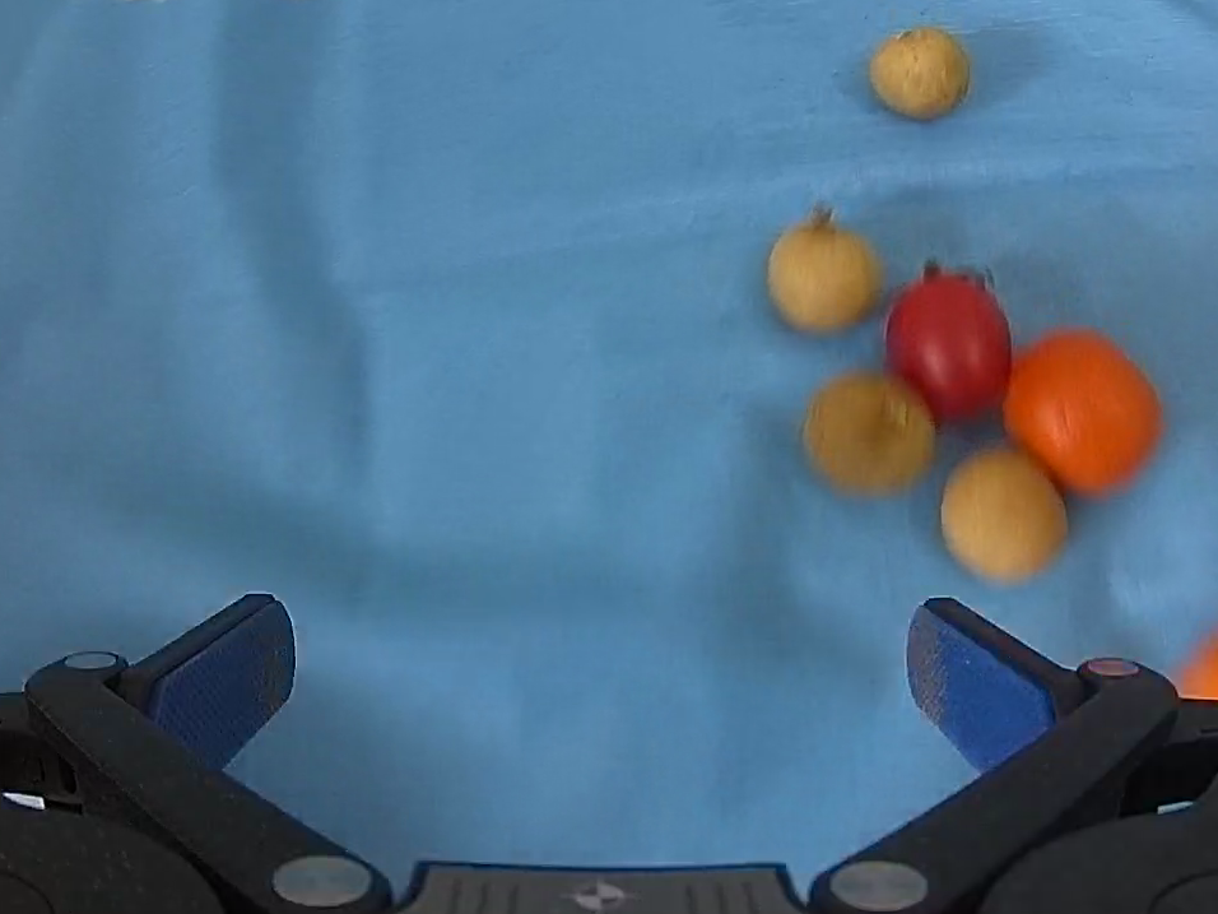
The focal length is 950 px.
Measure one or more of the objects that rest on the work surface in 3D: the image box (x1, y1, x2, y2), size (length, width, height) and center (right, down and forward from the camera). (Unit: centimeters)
small yellow-brown fruit: [940, 446, 1069, 585]; [2.7, 2.3, 1.8]; [8.3, 1.5, 19.1] cm
small yellow-brown fruit: [803, 371, 935, 496]; [2.6, 2.4, 1.8]; [5.5, -0.3, 19.9] cm
red tomato: [885, 264, 1012, 423]; [3.0, 2.7, 2.1]; [7.6, -2.2, 20.3] cm
small yellow-brown fruit: [767, 207, 882, 334]; [2.4, 2.4, 1.5]; [4.9, -4.0, 21.3] cm
small yellow-brown fruit: [869, 27, 971, 121]; [2.4, 1.9, 2.1]; [8.2, -9.8, 22.7] cm

